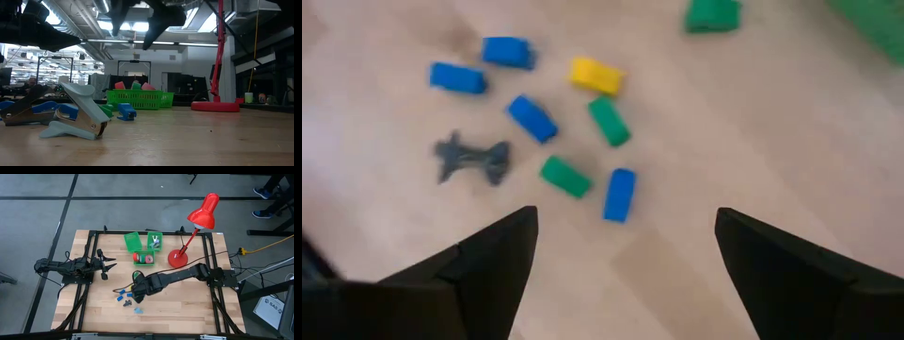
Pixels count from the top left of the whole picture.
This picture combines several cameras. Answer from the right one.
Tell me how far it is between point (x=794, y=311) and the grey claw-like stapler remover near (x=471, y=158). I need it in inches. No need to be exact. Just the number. 9
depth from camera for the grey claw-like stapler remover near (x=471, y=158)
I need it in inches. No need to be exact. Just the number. 10
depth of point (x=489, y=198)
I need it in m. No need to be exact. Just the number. 0.25
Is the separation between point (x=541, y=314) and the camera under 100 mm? nope
